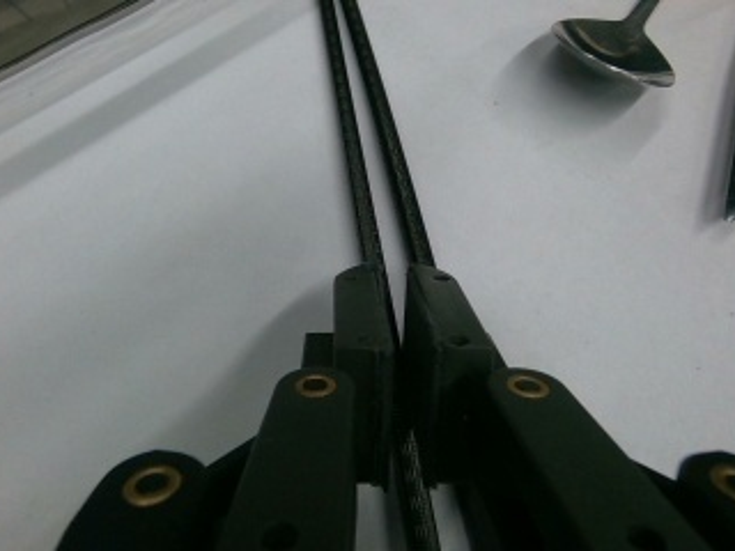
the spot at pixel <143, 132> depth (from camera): 12.9 cm
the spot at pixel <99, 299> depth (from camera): 11.1 cm
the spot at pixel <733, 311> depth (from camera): 12.7 cm
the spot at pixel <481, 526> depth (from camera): 7.5 cm
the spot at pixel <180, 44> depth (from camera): 14.1 cm
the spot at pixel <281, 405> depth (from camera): 6.6 cm
